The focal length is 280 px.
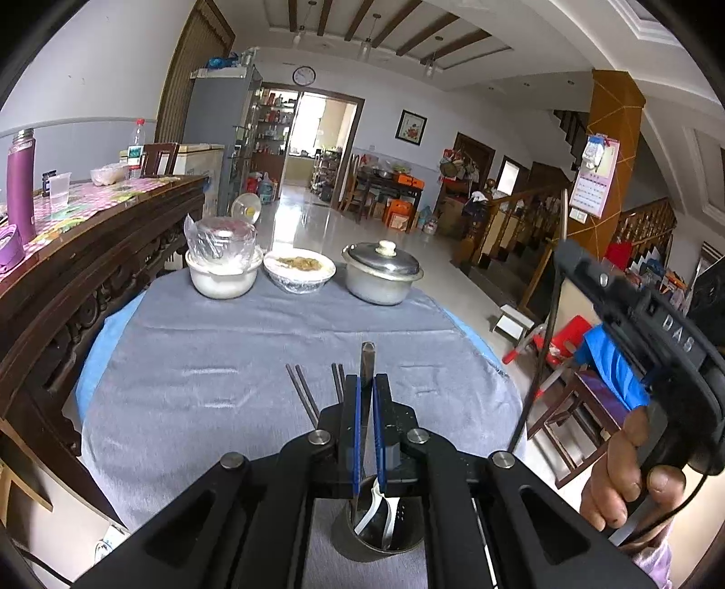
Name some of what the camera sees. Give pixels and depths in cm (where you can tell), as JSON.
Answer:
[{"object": "purple flask", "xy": [20, 181]}, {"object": "grey tablecloth", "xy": [204, 362], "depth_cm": 40.1}, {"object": "white spoon", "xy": [376, 498], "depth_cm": 20.6}, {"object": "metal utensil holder", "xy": [358, 541], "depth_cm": 17.0}, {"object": "dark chopstick", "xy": [337, 380], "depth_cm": 45.4}]

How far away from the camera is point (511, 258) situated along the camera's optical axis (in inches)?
124.06

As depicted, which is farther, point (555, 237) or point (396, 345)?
point (555, 237)

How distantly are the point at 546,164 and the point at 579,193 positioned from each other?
13.363 feet

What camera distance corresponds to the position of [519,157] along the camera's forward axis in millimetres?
4611

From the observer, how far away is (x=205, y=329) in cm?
46.8

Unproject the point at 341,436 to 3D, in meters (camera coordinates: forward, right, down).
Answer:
(0.081, -0.006, 0.039)

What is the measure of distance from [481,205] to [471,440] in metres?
3.185

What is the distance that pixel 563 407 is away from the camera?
1.260m

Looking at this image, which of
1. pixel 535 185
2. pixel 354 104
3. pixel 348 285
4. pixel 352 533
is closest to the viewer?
pixel 352 533

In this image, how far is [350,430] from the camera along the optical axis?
0.276ft

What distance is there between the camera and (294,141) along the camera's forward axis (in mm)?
4194

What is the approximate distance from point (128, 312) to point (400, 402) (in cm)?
56.6

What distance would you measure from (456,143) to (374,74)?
2.014 meters

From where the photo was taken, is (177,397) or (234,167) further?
(234,167)

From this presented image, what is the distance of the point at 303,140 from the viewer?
4.207 meters

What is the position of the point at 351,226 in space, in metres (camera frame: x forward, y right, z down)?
(3.850, -0.148, -1.215)

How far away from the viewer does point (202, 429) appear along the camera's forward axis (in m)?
0.303
